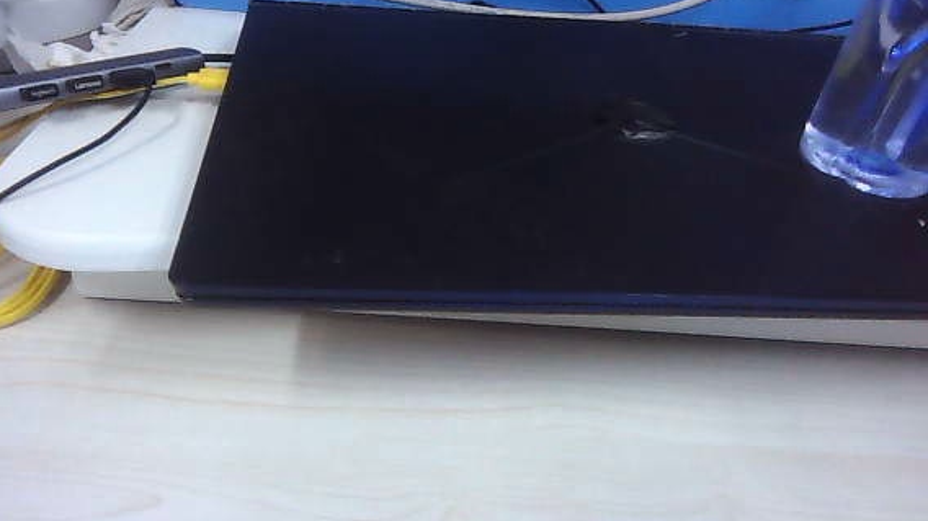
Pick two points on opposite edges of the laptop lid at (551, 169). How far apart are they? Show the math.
True size ≈ 25.4 cm
Edge pixels: (208, 147), (855, 189)
Size in the image = √((855 - 208)² + (189 - 147)²) = 648 px
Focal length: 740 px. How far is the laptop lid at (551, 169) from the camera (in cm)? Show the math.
Distance = focal length · true size / size in the image = 740 · 25.4 / 648 = 29.0 cm
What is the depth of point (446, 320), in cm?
32.2
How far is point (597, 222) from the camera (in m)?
0.261
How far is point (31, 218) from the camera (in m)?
0.275
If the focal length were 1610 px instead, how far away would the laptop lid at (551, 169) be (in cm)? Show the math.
Distance = focal length · true size / size in the image = 1610 · 25.4 / 648 = 63.1 cm
